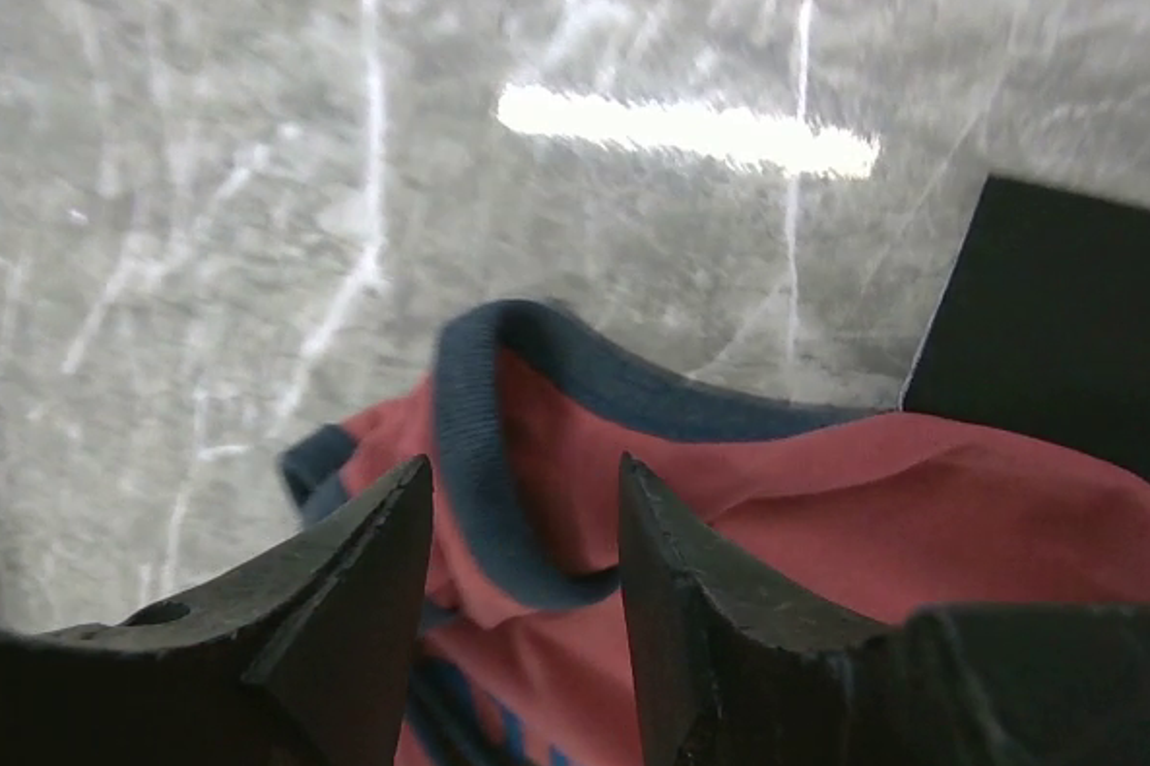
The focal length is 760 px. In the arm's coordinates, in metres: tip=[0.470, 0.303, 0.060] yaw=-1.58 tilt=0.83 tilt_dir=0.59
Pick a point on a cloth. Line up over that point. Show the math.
Cloth: at (893, 514)
Spot straight below the gripper: (590, 439)
Gap right in the image ≈ 0.063 m
Gap up in the image ≈ -0.005 m
Image right, in the arm's axes = (cos(yaw), sin(yaw)) = (cos(-1.58), sin(-1.58)) = (-0.009, -1.000)
Image up, in the arm's axes = (-sin(yaw), cos(yaw)) = (1.000, -0.009)
Move = gap right · image right + gap up · image up = 0.063 · (-0.009, -1.000) + (-0.005) · (1.000, -0.009) = (-0.006, -0.063) m
Target = tip + move = (0.470, 0.303) + (-0.006, -0.063) = (0.464, 0.240) m
Length of the move = √((-0.006)² + (-0.063)²) = 0.063 m
Lined up to begin with (within 0.02 m)? 0.063 ≥ 0.02, so no
